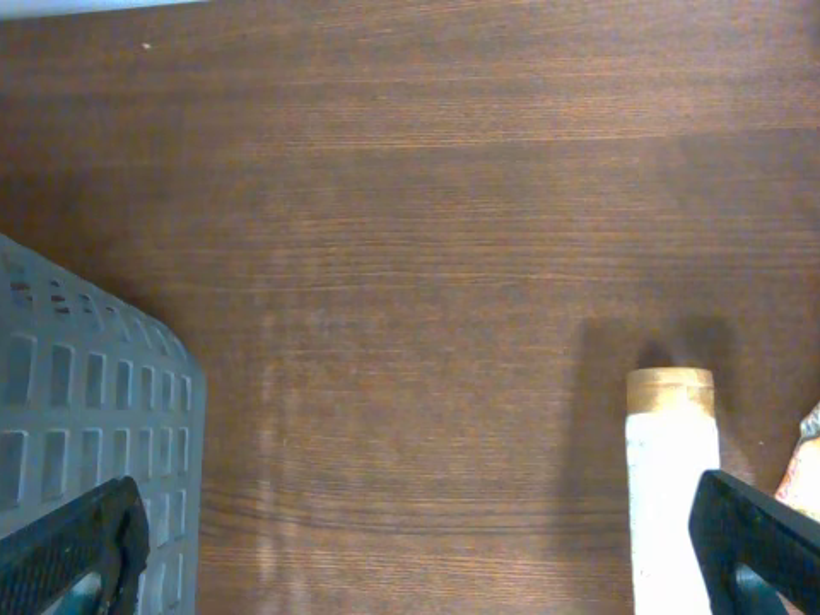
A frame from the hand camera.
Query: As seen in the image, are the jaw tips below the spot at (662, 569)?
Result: No.
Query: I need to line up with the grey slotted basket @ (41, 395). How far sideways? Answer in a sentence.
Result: The lateral offset of the grey slotted basket @ (41, 395) from the gripper fingertips is 15.1 cm left.
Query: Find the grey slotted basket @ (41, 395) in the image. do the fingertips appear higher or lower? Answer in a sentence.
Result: The fingertips are lower in the image.
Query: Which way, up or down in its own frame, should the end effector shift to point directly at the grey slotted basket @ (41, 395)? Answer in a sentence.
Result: For pointing at the grey slotted basket @ (41, 395), the required vertical shift in the gripper's frame is down.
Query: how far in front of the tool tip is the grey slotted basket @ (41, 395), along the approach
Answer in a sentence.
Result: The along-axis distance from the fingertips to the grey slotted basket @ (41, 395) works out to 11.1 cm.
